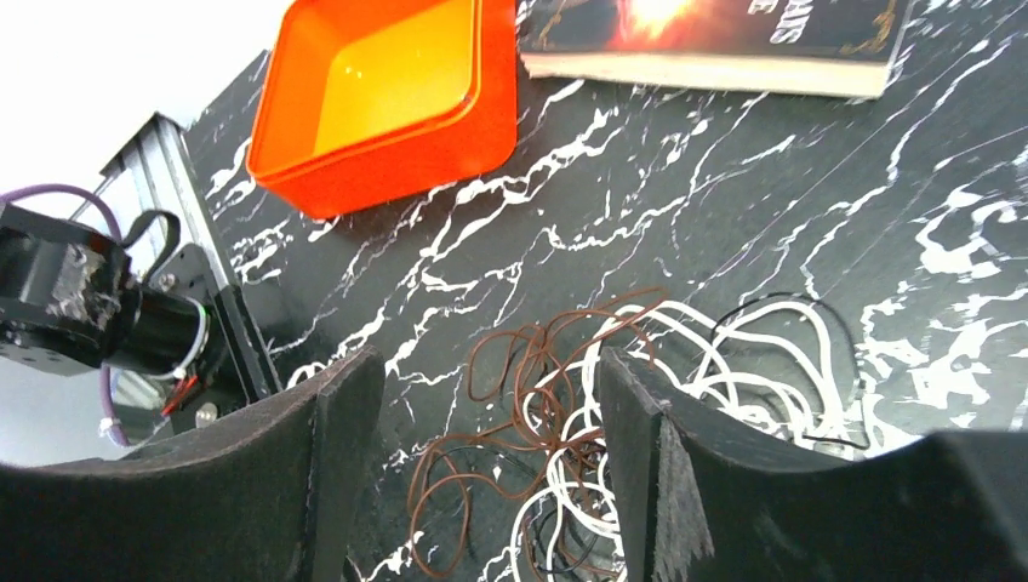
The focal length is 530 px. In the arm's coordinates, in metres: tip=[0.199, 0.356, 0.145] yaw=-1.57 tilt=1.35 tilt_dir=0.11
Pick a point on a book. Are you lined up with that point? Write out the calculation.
Book: pixel (815, 47)
Spot straight below the gripper: (610, 436)
Error right in the image: about 0.130 m
Error up in the image: about 0.176 m
Image right, in the arm's axes = (cos(yaw), sin(yaw)) = (cos(-1.57), sin(-1.57)) = (0.001, -1.000)
Image up, in the arm's axes = (-sin(yaw), cos(yaw)) = (1.000, 0.001)
Move = error right * image right + error up * image up = 0.130 * (0.001, -1.000) + 0.176 * (1.000, 0.001) = (0.176, -0.130) m
New position = tip + move = (0.199, 0.356) + (0.176, -0.130) = (0.375, 0.226) m
Distance to move = sqrt(0.176^2 + (-0.130)^2) = 0.219 m
Lined up (within 0.02 m)? 0.219 >= 0.02, so no
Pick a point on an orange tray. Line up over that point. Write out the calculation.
Orange tray: pixel (387, 112)
Spot straight below the gripper: (610, 436)
Error right in the image: about -0.152 m
Error up in the image: about 0.263 m
Image right, in the arm's axes = (cos(yaw), sin(yaw)) = (cos(-1.57), sin(-1.57)) = (0.001, -1.000)
Image up, in the arm's axes = (-sin(yaw), cos(yaw)) = (1.000, 0.001)
Move = error right * image right + error up * image up = -0.152 * (0.001, -1.000) + 0.263 * (1.000, 0.001) = (0.263, 0.152) m
New position = tip + move = (0.199, 0.356) + (0.263, 0.152) = (0.462, 0.508) m
Distance to move = sqrt(0.263^2 + 0.152^2) = 0.304 m
Already lined up (within 0.02 m)? 0.304 >= 0.02, so no
